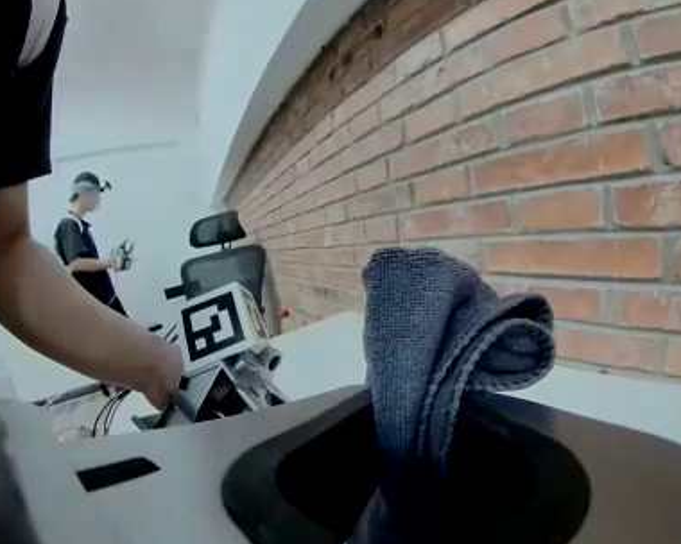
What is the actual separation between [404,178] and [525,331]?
42.8cm

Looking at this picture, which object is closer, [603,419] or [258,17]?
[603,419]

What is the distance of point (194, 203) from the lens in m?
2.503

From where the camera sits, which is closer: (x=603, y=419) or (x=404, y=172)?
(x=603, y=419)

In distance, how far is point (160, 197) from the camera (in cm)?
239.5

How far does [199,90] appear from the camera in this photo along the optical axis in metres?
2.098

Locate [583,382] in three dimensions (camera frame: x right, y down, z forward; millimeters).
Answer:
(288, 147, 238)

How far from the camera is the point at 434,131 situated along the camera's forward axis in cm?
37.4

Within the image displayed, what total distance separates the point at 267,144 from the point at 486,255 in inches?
41.04

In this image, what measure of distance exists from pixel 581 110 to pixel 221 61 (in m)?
1.460

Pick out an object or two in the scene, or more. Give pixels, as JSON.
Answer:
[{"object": "cloth", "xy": [439, 328]}]

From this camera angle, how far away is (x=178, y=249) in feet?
8.246

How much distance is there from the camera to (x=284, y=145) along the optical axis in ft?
3.067

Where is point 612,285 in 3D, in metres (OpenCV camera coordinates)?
(0.296, 0.022, 0.206)

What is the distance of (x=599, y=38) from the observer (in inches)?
5.46

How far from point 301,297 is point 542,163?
0.991 metres

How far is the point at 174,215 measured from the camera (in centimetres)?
246.3

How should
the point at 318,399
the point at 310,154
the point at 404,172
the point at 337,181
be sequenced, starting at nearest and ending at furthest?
the point at 318,399
the point at 404,172
the point at 337,181
the point at 310,154
